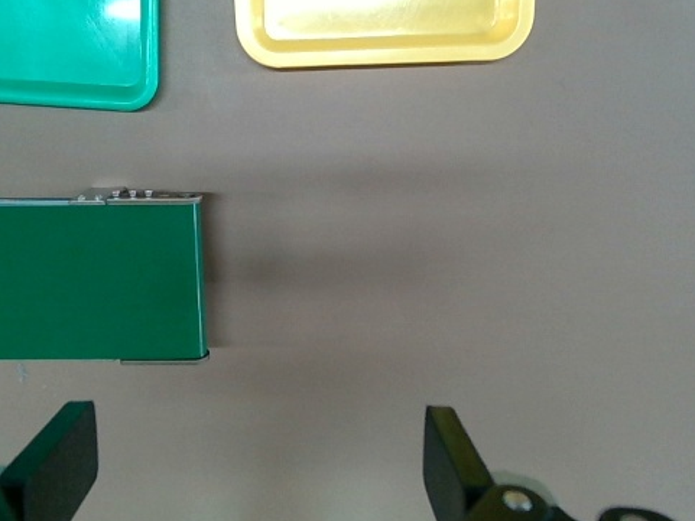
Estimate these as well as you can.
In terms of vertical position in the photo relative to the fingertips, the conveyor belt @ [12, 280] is further up.
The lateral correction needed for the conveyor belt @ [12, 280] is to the left.
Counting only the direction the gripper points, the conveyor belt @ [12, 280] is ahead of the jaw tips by 0.341 metres.
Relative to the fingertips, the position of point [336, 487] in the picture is lower.
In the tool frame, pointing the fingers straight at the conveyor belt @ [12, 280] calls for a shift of 0.250 metres left and 0.038 metres down.
